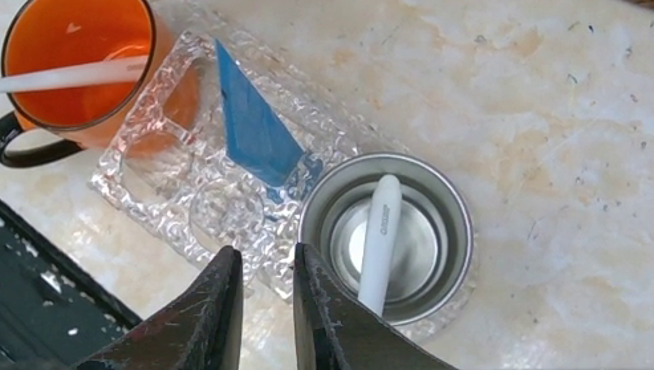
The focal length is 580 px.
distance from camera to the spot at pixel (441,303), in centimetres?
Maybe 25.3 cm.
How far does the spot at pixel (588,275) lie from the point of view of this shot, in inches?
13.1 in, roughly.
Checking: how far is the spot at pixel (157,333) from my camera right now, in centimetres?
Roughly 8.7 cm from the viewpoint.
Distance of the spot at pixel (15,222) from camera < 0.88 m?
Yes.
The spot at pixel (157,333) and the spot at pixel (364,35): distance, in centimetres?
About 31.1 cm.
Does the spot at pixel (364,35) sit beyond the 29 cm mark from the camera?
Yes.
